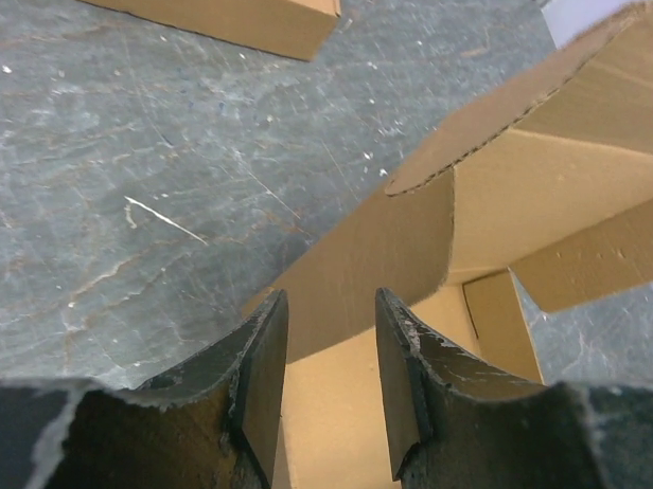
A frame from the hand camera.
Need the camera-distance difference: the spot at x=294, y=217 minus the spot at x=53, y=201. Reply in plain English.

The camera's distance to the spot at x=294, y=217 is greater than its distance to the spot at x=53, y=201 by 9 centimeters.

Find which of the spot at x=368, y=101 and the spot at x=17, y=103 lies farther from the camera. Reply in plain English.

Given the spot at x=368, y=101 and the spot at x=17, y=103, the farther one from the lens is the spot at x=368, y=101.

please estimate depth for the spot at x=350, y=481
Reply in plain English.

The camera sees the spot at x=350, y=481 at a depth of 32 centimeters.

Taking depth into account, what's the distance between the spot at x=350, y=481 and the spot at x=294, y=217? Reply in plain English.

From the spot at x=350, y=481 to the spot at x=294, y=217 it is 22 centimeters.

